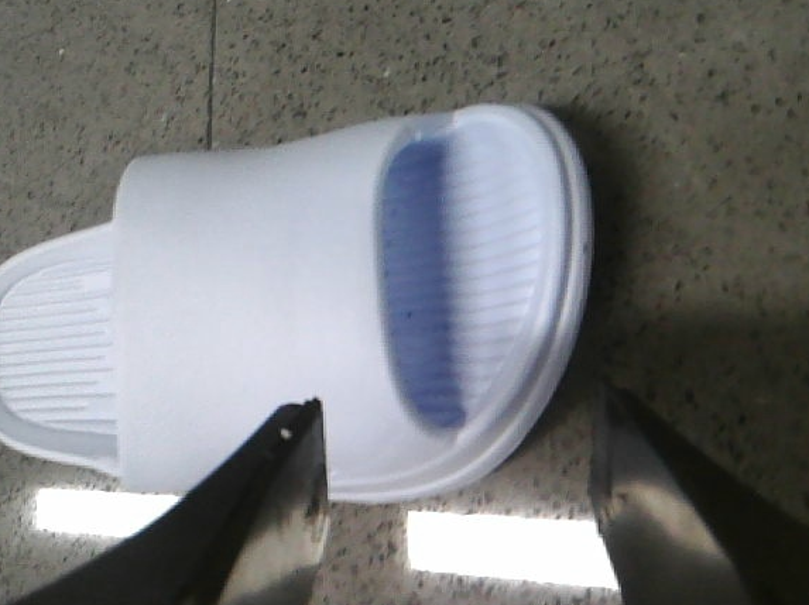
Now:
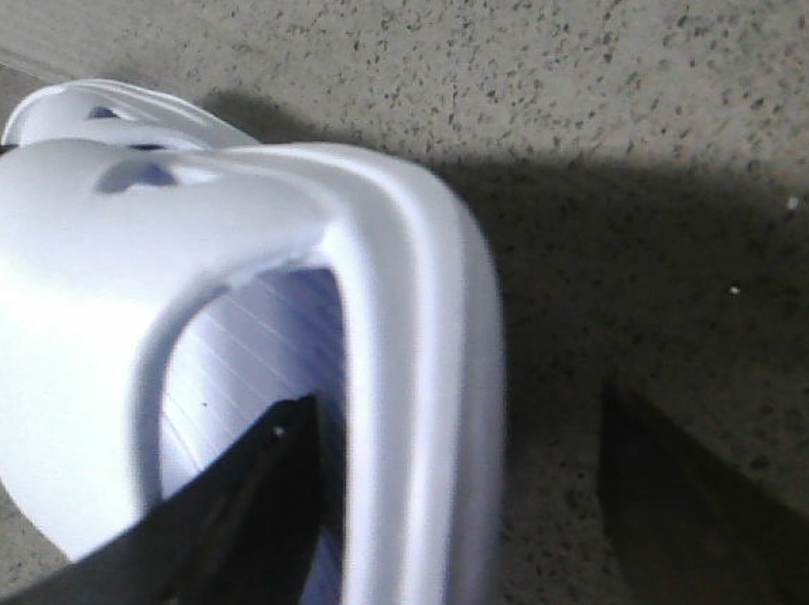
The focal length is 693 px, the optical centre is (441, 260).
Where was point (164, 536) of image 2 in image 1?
on the gripper
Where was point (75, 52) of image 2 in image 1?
out of view
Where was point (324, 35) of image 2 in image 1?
out of view
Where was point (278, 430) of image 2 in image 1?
on the gripper
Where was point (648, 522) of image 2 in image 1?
on the gripper
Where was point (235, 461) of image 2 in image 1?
on the gripper
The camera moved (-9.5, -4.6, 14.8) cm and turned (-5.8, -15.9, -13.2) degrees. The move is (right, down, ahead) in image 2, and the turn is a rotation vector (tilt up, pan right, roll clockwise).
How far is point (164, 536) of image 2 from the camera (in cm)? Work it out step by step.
Match in image 1: it moves with the camera, so can't triangulate
Depth ≈ 7.5 cm
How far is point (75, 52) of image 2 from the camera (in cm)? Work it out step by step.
Match in image 1: out of view, so can't triangulate
Depth ≈ 43.6 cm
